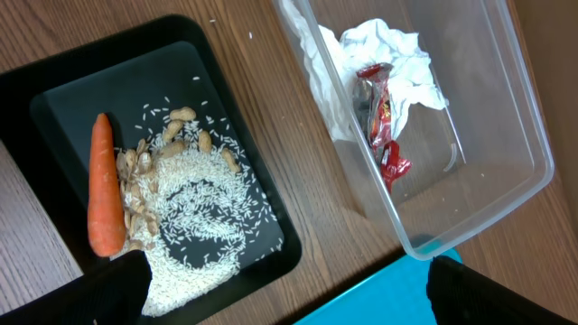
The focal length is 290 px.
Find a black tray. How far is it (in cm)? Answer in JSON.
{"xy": [45, 148], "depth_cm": 27.6}
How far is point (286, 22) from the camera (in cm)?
32.2
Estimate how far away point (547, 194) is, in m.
0.432
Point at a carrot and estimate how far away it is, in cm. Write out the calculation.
Position in the image: (107, 230)
Endpoints: (96, 119), (109, 255)
Size in pixels = sqrt((109 - 96)**2 + (255 - 119)**2) = 137 px
Real size ~ 12.9 cm
Distance = focal length * real size / size in pixels = 290 * 12.9 / 137 = 27.3 cm
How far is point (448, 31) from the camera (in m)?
0.338
